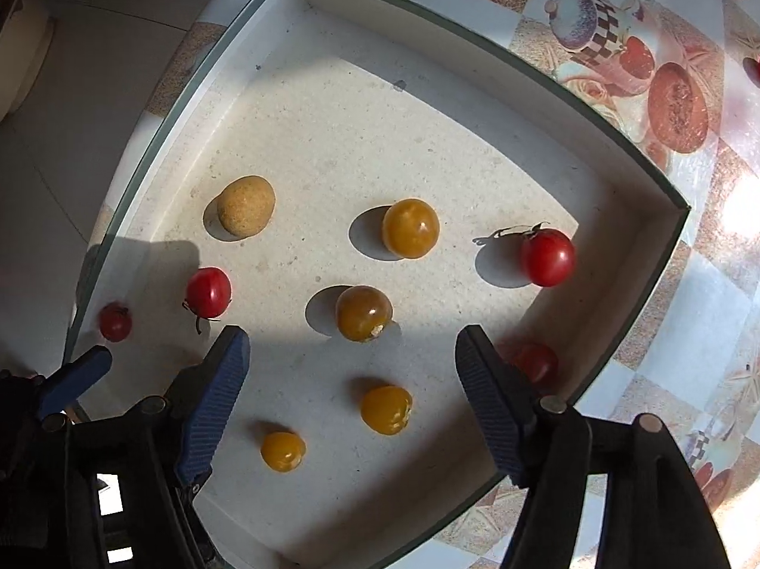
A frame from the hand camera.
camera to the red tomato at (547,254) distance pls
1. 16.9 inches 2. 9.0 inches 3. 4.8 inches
3. 4.8 inches
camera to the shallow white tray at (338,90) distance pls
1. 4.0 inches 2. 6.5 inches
2. 6.5 inches
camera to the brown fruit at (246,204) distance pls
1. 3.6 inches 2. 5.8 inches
2. 5.8 inches
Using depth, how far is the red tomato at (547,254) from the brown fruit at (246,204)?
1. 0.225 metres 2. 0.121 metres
2. 0.121 metres
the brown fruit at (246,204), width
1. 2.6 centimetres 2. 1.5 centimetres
1. 2.6 centimetres
